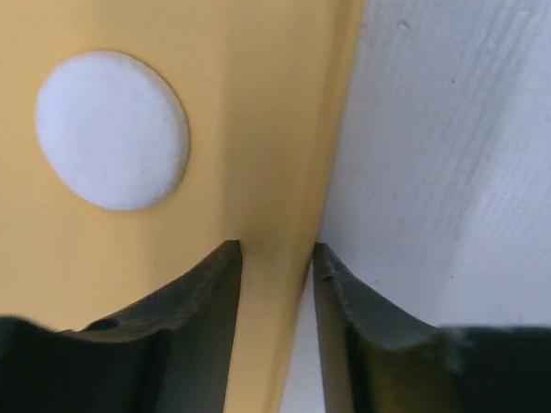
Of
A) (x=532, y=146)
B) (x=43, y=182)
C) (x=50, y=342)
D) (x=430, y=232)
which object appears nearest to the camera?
(x=50, y=342)

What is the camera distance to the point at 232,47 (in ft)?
0.399

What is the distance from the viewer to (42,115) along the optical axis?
13.9 cm

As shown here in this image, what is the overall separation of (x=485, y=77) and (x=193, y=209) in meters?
0.105

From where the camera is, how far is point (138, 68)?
127 mm

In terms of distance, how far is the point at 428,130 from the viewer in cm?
12.3

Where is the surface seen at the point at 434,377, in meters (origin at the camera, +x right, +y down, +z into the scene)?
(0.014, 0.015, 0.036)

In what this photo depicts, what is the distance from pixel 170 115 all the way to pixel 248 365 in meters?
0.115

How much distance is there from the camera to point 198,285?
0.101 meters

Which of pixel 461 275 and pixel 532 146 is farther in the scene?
pixel 461 275

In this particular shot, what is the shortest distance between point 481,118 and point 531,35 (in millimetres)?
25

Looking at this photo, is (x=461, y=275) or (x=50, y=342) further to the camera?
(x=461, y=275)

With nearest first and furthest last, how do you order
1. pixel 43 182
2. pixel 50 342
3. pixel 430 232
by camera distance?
1. pixel 50 342
2. pixel 430 232
3. pixel 43 182

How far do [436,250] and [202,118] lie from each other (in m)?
0.093

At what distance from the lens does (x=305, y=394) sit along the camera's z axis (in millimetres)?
188

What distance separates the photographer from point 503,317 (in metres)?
0.146

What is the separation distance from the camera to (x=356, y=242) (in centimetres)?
14.6

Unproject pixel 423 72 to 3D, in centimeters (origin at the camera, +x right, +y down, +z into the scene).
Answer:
(4.3, -3.9, 11.6)

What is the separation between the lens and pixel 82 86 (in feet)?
0.432

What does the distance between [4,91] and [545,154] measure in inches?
7.18

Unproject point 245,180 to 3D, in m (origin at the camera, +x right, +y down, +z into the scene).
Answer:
(-0.010, -0.009, 0.141)

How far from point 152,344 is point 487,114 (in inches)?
4.32

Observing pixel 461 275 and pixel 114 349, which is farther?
pixel 461 275
